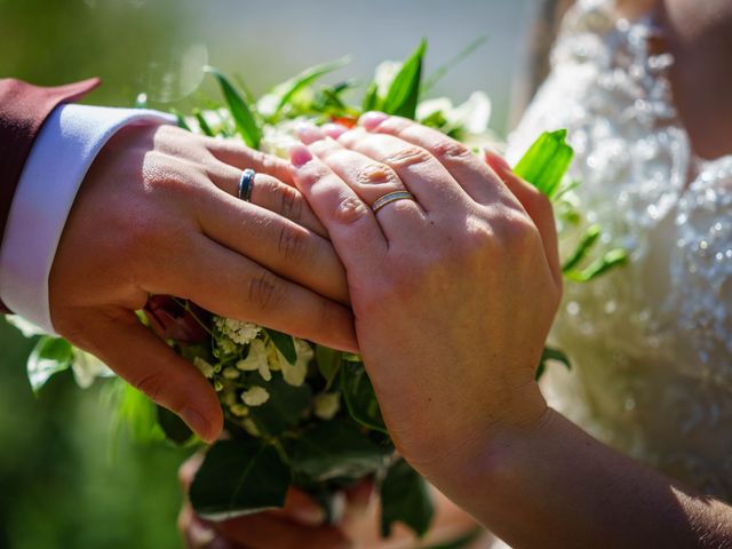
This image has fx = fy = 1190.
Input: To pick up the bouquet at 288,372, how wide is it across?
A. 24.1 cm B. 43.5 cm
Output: A.
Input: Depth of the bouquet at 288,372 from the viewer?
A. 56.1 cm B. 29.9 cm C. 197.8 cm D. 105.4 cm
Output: A.
